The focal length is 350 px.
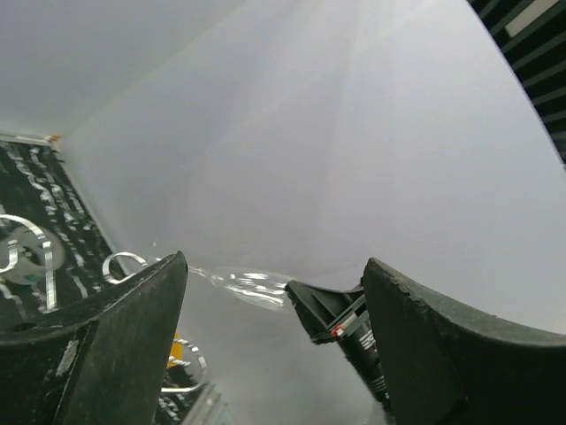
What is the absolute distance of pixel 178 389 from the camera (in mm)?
778

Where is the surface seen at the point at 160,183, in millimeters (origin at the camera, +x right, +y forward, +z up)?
(-287, 855, 77)

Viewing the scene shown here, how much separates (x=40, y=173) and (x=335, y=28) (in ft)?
2.376

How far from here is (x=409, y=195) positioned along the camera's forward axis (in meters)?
0.736

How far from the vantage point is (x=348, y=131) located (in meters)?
0.748

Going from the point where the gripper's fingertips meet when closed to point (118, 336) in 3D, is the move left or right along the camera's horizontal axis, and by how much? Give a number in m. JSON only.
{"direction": "left", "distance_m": 0.038}

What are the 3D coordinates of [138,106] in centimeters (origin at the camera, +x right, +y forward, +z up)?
(-34.2, 85.3, 26.7)

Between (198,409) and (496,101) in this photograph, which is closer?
(496,101)

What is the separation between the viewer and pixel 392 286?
10.6 centimetres

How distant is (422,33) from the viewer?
27.80 inches

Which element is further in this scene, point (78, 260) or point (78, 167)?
point (78, 167)

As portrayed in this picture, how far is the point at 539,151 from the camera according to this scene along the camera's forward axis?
0.681 metres

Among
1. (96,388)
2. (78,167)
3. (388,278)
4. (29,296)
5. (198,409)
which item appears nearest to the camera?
(96,388)

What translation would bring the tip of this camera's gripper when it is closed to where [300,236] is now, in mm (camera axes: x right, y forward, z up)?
(56, 644, -31)

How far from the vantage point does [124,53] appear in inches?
29.08

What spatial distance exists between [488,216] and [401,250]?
0.612 feet

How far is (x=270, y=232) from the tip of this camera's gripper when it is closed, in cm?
65.9

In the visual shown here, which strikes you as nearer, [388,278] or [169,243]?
[388,278]

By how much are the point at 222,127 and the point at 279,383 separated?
2.088ft

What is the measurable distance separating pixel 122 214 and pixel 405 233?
0.687 metres

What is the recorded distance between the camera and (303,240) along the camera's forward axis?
793 millimetres

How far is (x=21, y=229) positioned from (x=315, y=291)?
0.520 metres

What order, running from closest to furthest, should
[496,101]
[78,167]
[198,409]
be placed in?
[496,101]
[198,409]
[78,167]

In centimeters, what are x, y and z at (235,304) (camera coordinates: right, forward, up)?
(-10.0, 85.0, -21.9)

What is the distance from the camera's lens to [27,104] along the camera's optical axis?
0.722 meters

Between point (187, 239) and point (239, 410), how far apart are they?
46.1cm

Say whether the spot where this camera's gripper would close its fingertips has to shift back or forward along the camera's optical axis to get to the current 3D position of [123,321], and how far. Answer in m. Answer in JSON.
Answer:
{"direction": "back", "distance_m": 0.061}
